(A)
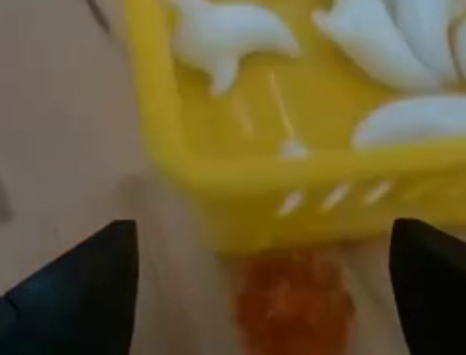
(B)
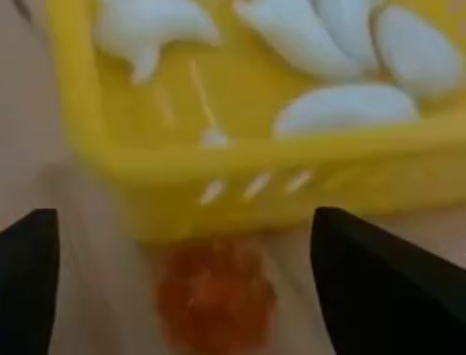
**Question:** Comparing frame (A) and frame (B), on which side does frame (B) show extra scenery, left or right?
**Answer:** right

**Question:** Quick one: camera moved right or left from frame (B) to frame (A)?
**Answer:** left

